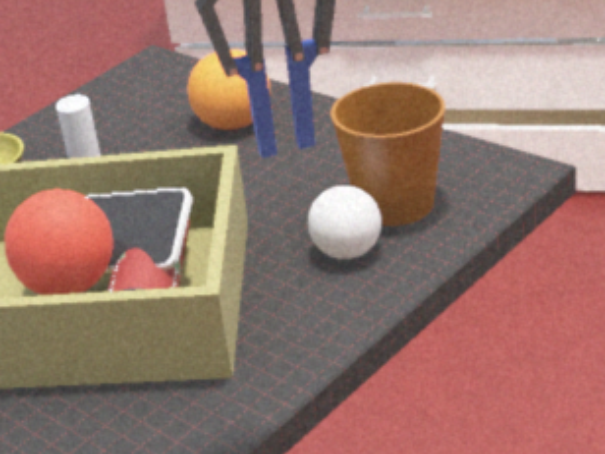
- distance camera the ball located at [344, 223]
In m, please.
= 0.991
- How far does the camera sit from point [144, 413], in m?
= 0.897
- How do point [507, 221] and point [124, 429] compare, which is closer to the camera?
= point [124, 429]
